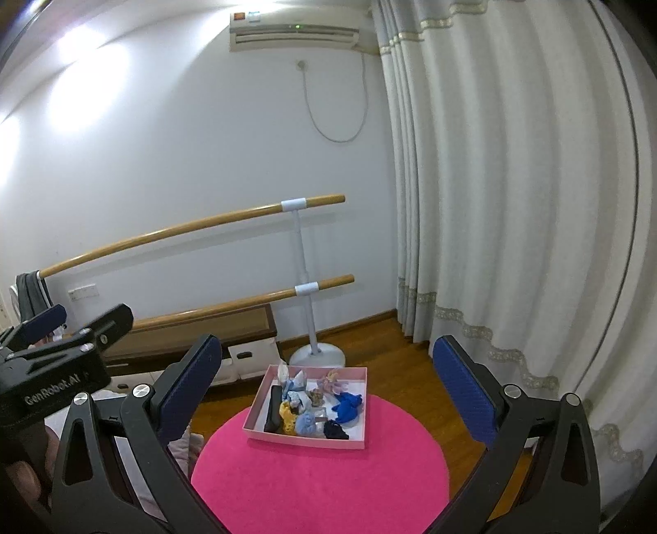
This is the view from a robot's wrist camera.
Q: Not the pixel distance, the real one: how far is the spot at pixel (x=174, y=153) from the spot at pixel (x=363, y=178)? Report lengths in feet. Leave out the unit.
A: 4.0
Q: Check whether the spot at pixel (x=260, y=452) lies at a greater depth than the spot at pixel (x=444, y=286). Yes or no?
A: No.
Q: Compare the depth of the spot at pixel (x=320, y=351) and the spot at pixel (x=174, y=153); which is closer to the camera?
A: spot at pixel (x=174, y=153)
Q: How much distance separates the camera from the spot at pixel (x=381, y=136)? Report lengths in feet. Leave out the unit.
A: 5.1
Q: Any idea how far the spot at pixel (x=444, y=286) is from the spot at pixel (x=260, y=452)? Report lengths in feet. Leave out the unit.
A: 4.0
Q: Next: the spot at pixel (x=363, y=178) or the spot at pixel (x=462, y=442), which is closer to the camera?
A: spot at pixel (x=462, y=442)
Q: How far is the spot at pixel (x=320, y=351) away from the spot at pixel (x=381, y=136)? Report lengths in feet. Leave out the unit.
A: 5.1
